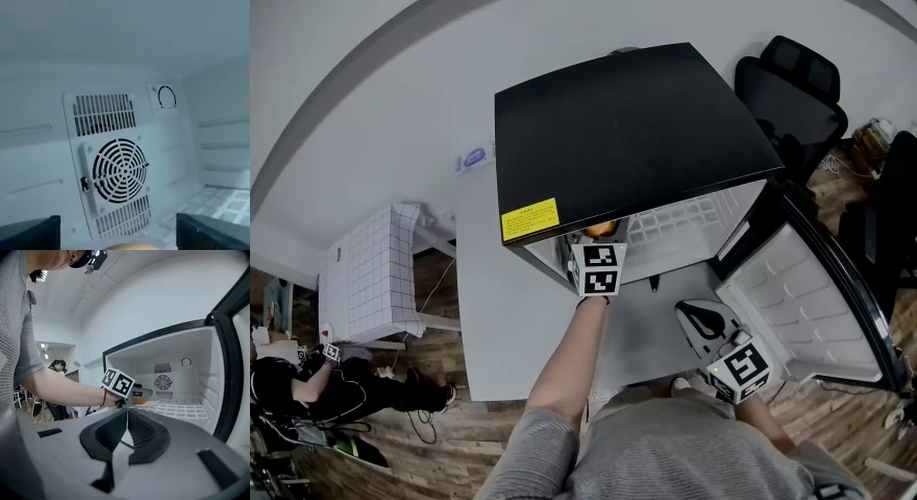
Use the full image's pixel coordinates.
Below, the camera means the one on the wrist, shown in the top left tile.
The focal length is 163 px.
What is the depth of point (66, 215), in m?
0.168
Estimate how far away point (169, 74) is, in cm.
27.8
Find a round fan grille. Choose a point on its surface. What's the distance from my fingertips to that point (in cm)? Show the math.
Where the fingertips would meet: pixel (132, 211), depth ≈ 11.0 cm
Round fan grille: pixel (120, 167), depth ≈ 20.2 cm
Forward = object depth − fingertip depth = 20.2 − 11.0 = 9.2 cm
Right of the fingertips ≈ -0.9 cm
Down from the fingertips ≈ -1.3 cm
Distance = √(forward² + right² + down²) = √(9.2² + (-0.9)² + (-1.3)²) = 9.3 cm
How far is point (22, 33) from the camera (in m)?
0.104
